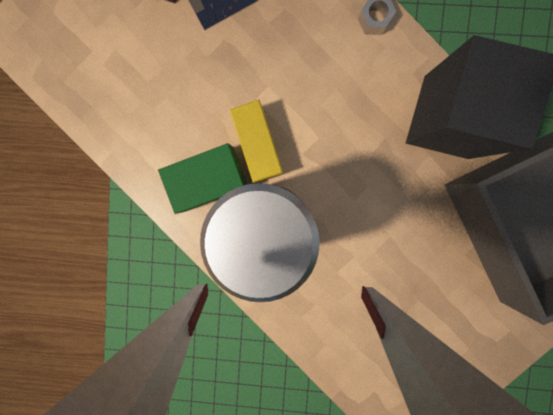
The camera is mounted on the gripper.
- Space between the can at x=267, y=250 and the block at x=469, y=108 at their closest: 11 centimetres
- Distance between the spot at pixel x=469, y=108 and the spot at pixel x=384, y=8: 13 centimetres
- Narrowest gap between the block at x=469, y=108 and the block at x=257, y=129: 11 centimetres
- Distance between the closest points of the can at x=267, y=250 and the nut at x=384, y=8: 16 centimetres
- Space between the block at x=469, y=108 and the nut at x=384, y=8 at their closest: 5 centimetres
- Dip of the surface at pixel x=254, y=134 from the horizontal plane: 0°
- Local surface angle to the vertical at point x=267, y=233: 90°
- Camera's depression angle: 86°
